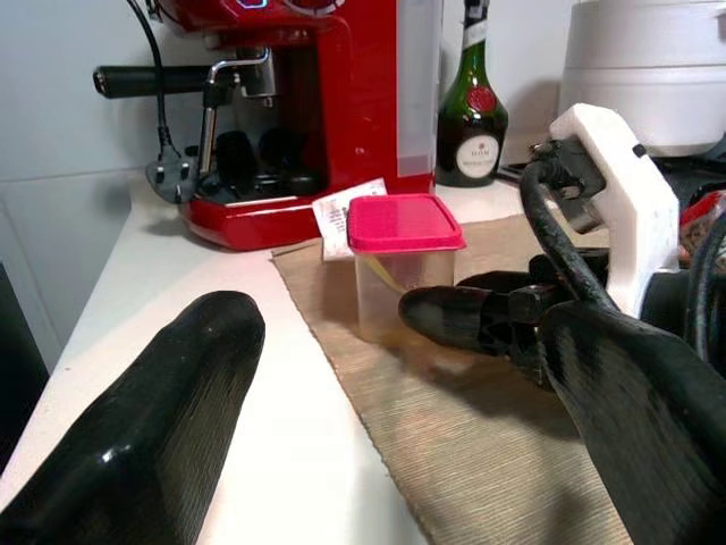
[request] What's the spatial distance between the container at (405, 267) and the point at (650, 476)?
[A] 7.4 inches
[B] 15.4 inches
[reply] A
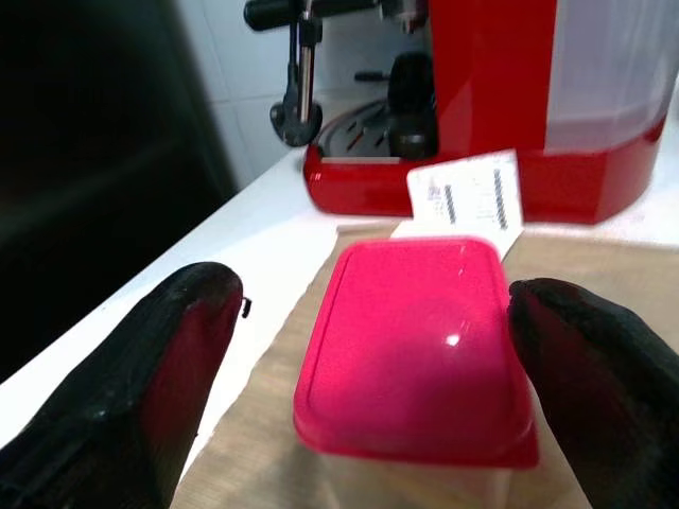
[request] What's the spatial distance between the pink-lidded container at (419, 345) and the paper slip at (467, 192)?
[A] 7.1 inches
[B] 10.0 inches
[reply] A
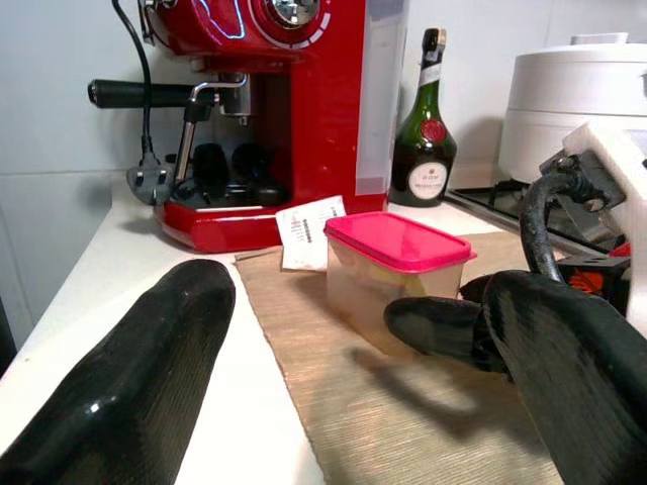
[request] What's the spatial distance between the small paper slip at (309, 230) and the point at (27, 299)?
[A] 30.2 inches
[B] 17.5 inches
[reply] B
